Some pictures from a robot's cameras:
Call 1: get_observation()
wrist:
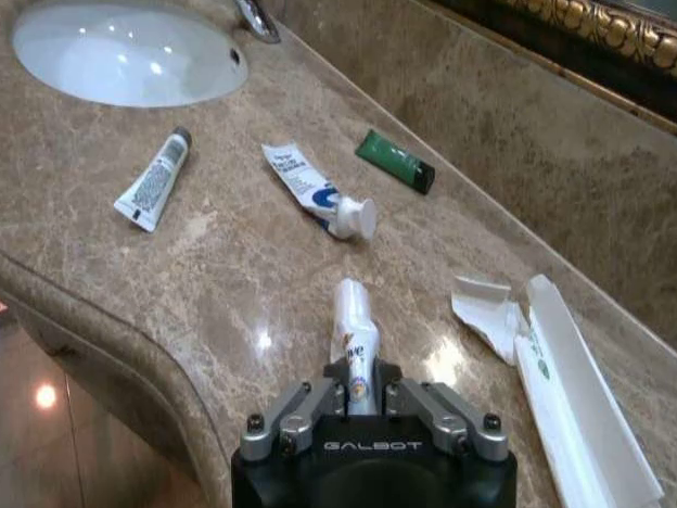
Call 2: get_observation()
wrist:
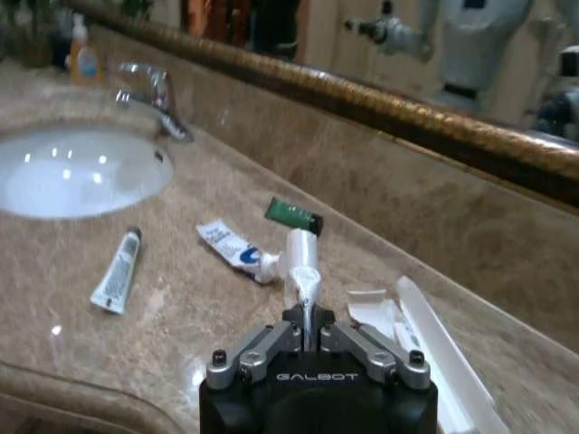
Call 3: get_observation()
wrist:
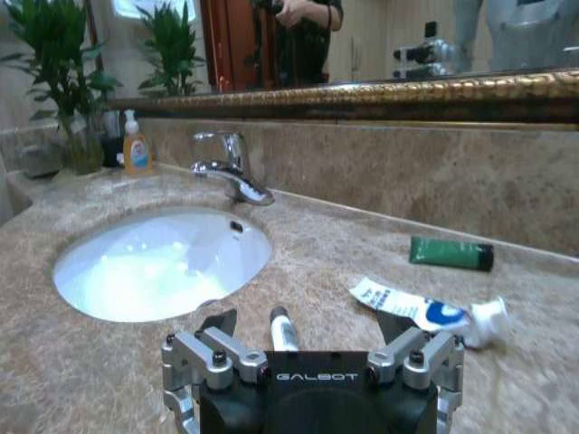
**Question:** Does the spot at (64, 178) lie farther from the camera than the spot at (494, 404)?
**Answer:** yes

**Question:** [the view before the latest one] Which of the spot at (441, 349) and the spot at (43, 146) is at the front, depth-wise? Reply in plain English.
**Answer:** Looks like the spot at (441, 349).

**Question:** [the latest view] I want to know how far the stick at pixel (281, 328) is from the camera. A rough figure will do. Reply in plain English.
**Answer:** The camera is 29cm from the stick at pixel (281, 328).

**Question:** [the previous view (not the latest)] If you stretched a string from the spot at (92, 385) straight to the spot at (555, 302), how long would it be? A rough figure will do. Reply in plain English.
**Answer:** roughly 53cm

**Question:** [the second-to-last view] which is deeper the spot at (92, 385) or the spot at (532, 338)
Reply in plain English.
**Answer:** The spot at (532, 338), by depth.

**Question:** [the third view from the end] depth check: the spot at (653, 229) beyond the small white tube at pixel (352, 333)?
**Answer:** yes

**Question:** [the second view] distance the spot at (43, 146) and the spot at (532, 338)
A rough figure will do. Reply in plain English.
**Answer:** Straight line: 96cm.

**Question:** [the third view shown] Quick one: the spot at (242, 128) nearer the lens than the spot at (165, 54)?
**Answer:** yes

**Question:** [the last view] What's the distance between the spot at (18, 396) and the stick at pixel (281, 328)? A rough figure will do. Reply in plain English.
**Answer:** About 26cm apart.

